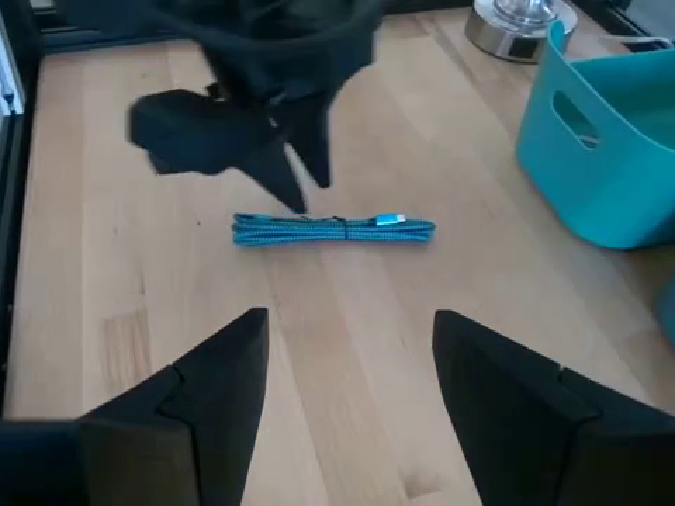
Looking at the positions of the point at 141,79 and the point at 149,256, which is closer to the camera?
the point at 149,256

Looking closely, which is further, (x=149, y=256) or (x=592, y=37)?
(x=592, y=37)

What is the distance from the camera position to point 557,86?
14.88 inches

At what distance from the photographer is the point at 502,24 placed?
540 mm

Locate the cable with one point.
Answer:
[333, 229]

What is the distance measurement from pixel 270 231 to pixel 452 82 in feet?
0.979

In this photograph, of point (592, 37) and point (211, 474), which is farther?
point (592, 37)

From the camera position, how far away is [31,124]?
44.0cm

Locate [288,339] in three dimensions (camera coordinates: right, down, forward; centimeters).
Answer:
(-3.5, 6.1, 32.4)

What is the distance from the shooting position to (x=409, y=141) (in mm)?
458

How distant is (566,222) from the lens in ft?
1.337

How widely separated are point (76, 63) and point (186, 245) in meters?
0.298

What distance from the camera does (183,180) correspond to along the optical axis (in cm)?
40.4

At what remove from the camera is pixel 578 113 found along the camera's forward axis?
15.27 inches

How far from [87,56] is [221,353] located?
0.556 m

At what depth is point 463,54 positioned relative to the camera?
0.558 m

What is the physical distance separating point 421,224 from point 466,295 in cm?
6.8

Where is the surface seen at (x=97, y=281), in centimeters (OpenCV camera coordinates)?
(-18.4, 2.2, 33.9)
